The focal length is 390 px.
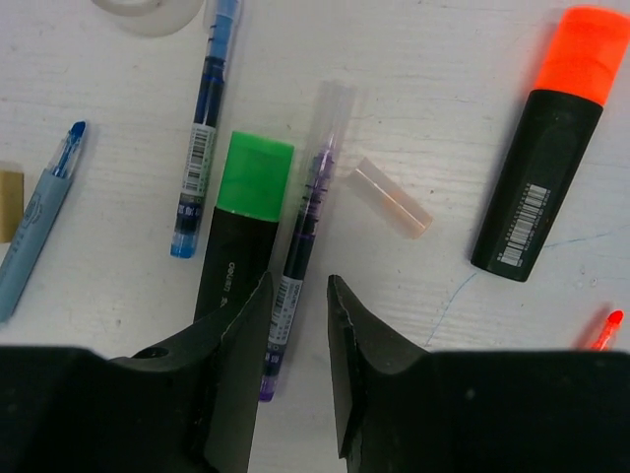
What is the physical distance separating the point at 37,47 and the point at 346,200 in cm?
15.3

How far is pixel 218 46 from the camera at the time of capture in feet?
0.52

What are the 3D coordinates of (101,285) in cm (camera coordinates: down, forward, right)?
(2.0, 17.8, -10.0)

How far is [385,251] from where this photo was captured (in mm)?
168

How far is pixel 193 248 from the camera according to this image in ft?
0.56

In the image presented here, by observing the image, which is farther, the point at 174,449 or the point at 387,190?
the point at 387,190

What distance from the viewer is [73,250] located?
0.18 m

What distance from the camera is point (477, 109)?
16.0 cm

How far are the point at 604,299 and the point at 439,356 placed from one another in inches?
6.75

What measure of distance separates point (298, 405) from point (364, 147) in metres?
0.12

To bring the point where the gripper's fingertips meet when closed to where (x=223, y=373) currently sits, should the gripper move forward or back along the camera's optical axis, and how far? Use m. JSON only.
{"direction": "back", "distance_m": 0.071}

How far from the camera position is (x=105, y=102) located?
0.559ft

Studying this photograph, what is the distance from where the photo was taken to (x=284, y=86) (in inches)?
6.48

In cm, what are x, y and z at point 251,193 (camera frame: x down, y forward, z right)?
(-2.0, 15.5, -2.6)

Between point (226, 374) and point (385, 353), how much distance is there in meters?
0.03

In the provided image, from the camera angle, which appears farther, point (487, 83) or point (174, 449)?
point (487, 83)

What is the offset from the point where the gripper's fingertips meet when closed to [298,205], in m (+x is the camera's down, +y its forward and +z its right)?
(-0.033, 0.019, -0.001)

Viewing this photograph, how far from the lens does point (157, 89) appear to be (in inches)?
6.62

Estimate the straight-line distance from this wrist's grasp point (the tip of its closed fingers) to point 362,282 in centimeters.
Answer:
3.4

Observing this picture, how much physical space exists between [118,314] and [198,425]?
0.451 feet

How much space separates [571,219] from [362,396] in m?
0.15

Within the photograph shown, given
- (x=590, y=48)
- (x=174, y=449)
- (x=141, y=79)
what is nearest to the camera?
(x=174, y=449)

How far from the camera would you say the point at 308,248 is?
0.539ft

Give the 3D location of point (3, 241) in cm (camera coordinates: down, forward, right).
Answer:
(0.0, 16.9, -13.9)

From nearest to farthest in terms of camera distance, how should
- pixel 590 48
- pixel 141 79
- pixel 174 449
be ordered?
pixel 174 449 → pixel 590 48 → pixel 141 79

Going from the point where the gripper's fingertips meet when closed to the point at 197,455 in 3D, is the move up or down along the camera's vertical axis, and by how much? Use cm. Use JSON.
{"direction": "down", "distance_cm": 2.2}
